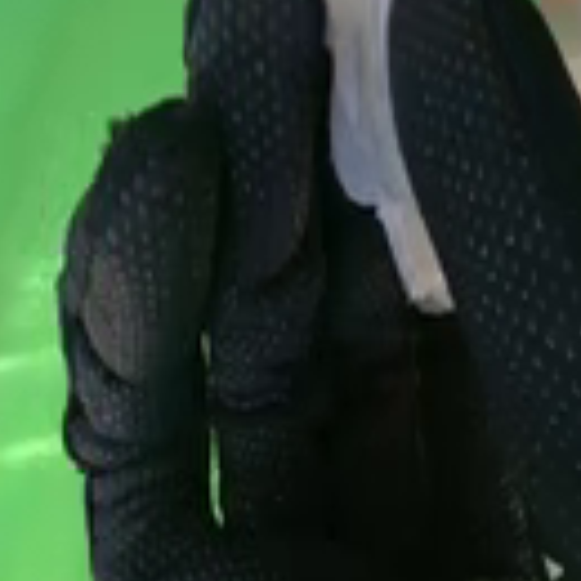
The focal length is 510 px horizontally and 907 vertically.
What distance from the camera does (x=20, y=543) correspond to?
44.49 inches

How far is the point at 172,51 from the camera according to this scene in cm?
114.3

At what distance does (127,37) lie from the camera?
3.639ft

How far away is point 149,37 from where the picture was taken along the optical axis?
1126mm

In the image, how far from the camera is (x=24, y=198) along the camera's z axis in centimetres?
106.8

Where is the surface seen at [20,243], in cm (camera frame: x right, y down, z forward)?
(-54.9, -5.5, 107.2)

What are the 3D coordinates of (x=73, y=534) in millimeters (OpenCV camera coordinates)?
(-474, 301, 1166)

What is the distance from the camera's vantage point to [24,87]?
105.1cm

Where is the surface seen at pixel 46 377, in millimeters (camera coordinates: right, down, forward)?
(-512, 102, 1114)

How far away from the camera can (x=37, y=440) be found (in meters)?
1.12

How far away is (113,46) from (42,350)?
0.39 metres

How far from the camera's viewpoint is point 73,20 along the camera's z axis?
107.1 cm

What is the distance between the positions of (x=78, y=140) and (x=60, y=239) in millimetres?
122

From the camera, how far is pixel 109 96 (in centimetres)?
110.8
